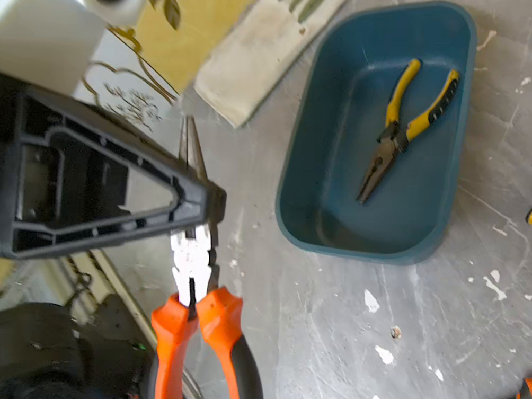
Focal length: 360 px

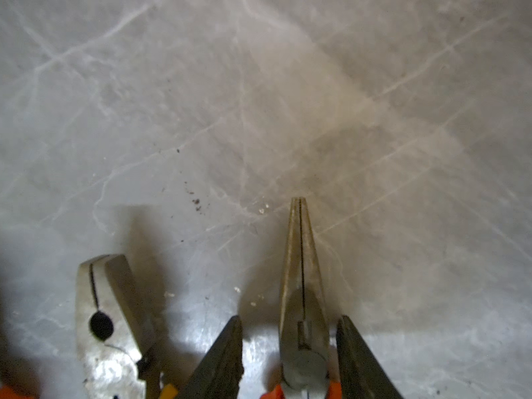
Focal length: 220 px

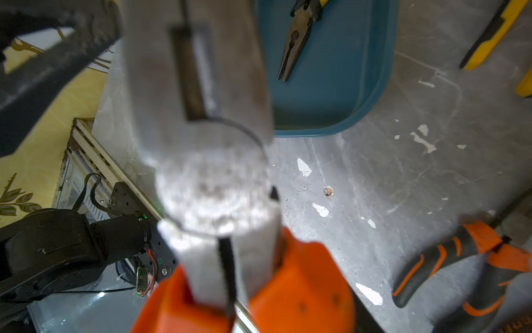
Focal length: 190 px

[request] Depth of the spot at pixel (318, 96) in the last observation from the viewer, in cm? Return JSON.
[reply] {"value_cm": 20.6}
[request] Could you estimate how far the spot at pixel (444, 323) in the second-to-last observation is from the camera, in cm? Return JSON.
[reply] {"value_cm": 9.1}
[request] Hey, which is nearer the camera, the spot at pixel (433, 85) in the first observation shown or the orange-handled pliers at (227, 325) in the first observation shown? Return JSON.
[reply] {"value": "orange-handled pliers at (227, 325) in the first observation shown"}
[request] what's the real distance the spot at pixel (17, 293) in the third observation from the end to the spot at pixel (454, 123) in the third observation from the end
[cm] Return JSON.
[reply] {"value_cm": 65.5}
